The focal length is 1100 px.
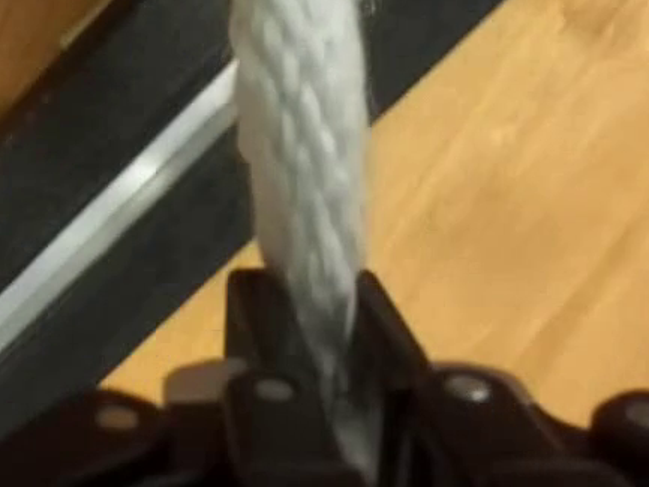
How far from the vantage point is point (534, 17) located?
34.8cm

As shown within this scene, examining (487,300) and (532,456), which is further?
(487,300)

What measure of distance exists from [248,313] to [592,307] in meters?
0.288

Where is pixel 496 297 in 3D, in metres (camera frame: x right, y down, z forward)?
(0.058, 0.019, 0.403)

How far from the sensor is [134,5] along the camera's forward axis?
23.7cm

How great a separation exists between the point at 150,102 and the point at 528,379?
0.229m

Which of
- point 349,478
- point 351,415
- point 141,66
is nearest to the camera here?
point 349,478

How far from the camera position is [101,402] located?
0.118m

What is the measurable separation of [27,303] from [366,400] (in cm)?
13.6

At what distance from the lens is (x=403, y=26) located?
265mm

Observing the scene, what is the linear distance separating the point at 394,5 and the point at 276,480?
17.7 cm

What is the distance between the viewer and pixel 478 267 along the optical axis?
15.44 inches

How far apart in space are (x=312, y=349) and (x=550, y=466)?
0.166 ft

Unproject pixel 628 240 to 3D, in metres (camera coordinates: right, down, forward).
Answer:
(0.103, -0.001, 0.411)

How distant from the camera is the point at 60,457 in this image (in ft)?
0.359

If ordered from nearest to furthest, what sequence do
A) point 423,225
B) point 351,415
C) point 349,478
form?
point 349,478 → point 351,415 → point 423,225

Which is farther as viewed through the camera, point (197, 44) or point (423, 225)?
point (423, 225)

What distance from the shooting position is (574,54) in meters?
0.361

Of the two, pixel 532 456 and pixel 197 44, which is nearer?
pixel 532 456

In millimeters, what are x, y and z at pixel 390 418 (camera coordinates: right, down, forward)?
(8, 22, 142)

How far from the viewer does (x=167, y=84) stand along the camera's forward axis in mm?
248

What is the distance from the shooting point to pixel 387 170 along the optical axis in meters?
0.357

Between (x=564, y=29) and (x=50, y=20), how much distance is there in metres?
0.159
